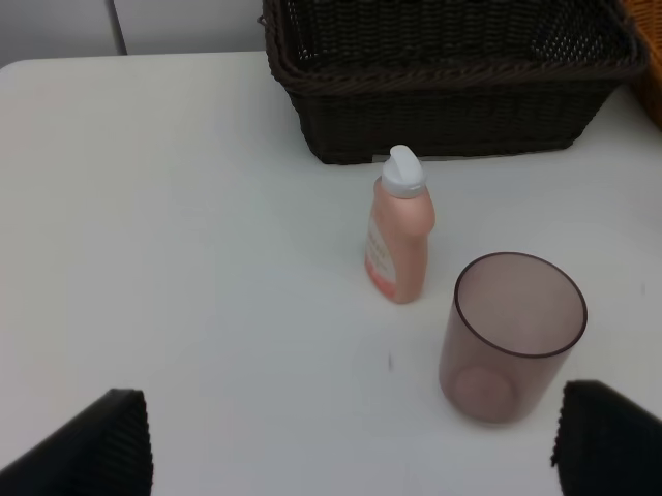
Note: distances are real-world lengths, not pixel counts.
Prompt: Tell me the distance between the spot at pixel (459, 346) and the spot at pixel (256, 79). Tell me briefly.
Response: Roughly 15.4 inches.

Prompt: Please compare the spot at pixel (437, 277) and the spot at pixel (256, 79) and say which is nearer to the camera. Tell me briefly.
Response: The spot at pixel (437, 277) is nearer.

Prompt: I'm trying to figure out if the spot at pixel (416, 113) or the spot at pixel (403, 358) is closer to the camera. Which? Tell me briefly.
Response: It looks like the spot at pixel (403, 358) is nearer.

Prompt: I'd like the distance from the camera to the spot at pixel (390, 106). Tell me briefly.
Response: 19.6 inches or so.

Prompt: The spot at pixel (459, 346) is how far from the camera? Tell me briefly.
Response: It's about 14.3 inches away.

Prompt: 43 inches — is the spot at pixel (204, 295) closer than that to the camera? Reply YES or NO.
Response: YES

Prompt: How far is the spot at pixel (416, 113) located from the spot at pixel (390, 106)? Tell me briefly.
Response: Close to 0.9 inches.

